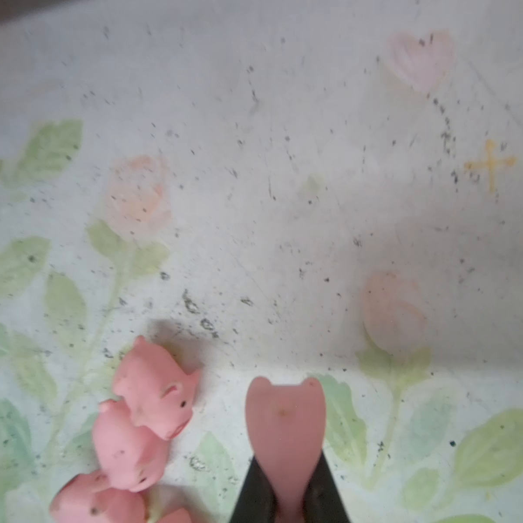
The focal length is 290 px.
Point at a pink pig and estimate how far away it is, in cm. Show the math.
Position in the image: (157, 389)
Opposite edges: (117, 369), (191, 408)
Size in pixels = √((191 - 117)² + (408 - 369)²) = 84 px
Real size ≈ 4.1 cm
Distance from the camera = focal length × real size / size in pixels = 290 × 4.1 / 84 = 14.2 cm
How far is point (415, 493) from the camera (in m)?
0.16
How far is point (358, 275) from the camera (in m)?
0.16
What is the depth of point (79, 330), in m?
0.18
